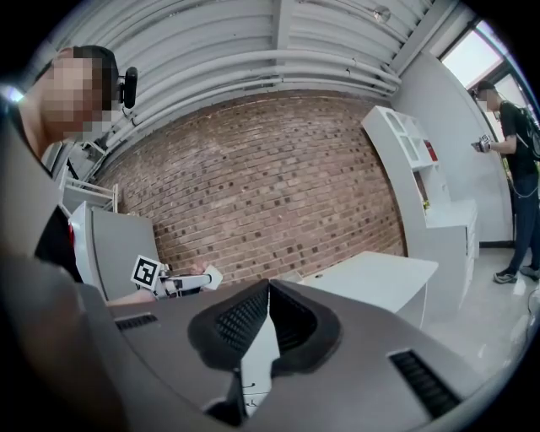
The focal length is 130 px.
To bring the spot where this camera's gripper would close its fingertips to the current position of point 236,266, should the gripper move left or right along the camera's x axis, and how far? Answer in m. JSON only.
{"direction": "left", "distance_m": 0.243}

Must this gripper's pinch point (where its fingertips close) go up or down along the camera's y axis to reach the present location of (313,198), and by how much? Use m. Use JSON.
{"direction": "up", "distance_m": 0.192}

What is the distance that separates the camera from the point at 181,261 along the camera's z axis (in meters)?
0.833

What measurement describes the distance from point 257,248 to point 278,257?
0.157 meters

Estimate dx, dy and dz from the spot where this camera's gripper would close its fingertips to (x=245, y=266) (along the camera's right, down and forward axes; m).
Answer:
(-0.177, 0.293, 0.748)

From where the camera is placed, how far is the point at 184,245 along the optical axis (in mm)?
846

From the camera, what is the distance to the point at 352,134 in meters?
1.022

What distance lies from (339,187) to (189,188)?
120.2 cm

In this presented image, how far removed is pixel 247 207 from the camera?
89.6 cm

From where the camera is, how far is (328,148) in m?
0.983

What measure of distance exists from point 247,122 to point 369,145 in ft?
4.017

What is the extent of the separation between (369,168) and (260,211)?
42.89 inches

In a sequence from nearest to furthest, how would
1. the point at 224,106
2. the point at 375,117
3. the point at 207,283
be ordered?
the point at 207,283 < the point at 375,117 < the point at 224,106

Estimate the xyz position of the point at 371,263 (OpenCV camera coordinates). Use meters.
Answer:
(0.644, 0.301, 0.673)

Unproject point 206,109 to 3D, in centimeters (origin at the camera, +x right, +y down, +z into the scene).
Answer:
(-67.5, -111.0, 98.9)

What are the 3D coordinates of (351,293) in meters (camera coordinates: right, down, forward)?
(0.383, 0.367, 0.502)

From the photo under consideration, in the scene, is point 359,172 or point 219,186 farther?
point 359,172

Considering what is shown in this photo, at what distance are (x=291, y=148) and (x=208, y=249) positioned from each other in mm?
1010

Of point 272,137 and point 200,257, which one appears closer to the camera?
point 200,257

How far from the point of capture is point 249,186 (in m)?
0.912

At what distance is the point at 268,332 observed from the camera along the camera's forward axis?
0.409 meters

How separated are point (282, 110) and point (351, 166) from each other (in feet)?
2.731

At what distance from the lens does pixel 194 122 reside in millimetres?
963

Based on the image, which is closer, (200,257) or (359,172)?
(200,257)

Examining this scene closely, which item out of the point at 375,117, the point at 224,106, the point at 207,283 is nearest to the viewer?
the point at 207,283

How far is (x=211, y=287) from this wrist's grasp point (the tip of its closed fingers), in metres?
0.247

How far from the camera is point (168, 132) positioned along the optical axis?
945 millimetres
